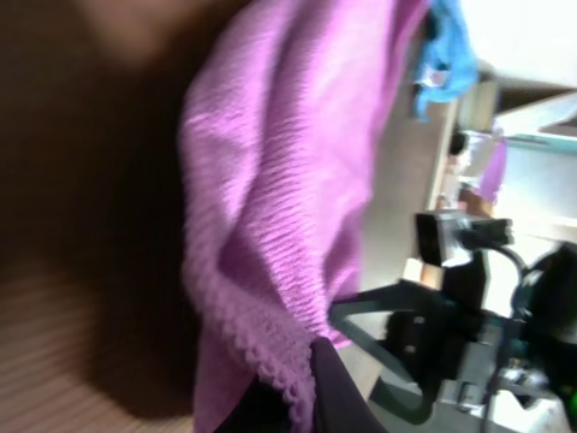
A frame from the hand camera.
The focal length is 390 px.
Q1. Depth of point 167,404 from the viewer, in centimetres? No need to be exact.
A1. Depth: 15 centimetres.

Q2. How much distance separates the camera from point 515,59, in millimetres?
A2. Roughly 1042 millimetres.

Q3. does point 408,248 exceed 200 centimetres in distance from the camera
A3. no

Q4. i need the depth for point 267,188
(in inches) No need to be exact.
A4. Around 5 inches.

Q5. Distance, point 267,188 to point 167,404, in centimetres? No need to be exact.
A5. Estimated: 9 centimetres.

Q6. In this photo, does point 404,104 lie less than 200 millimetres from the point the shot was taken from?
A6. no

